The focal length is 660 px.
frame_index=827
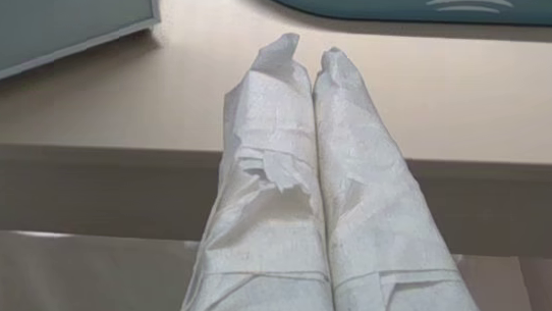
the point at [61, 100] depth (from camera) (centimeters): 41.9
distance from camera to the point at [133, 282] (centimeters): 70.0
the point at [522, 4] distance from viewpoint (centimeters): 45.6
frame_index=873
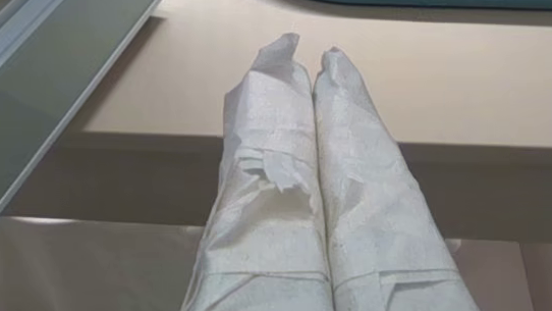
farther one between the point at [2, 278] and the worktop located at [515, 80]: point at [2, 278]
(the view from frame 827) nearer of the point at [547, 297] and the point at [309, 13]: point at [309, 13]
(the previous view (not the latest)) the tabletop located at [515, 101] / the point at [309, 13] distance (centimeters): 15.8
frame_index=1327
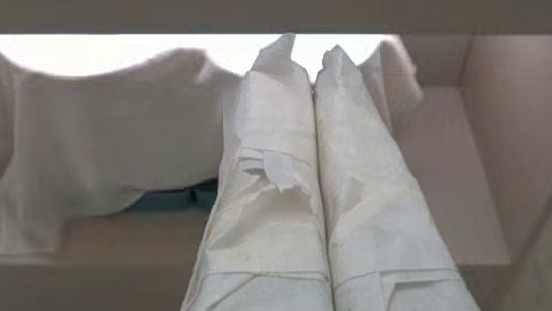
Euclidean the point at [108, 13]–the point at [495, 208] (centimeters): 64.1
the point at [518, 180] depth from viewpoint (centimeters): 88.2
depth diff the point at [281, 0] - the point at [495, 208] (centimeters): -40.7
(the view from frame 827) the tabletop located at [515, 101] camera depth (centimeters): 41.7
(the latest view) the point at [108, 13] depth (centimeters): 56.9
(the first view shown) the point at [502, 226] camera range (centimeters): 43.4
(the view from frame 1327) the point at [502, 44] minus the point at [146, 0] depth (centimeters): 38.1
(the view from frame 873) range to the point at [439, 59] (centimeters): 43.5
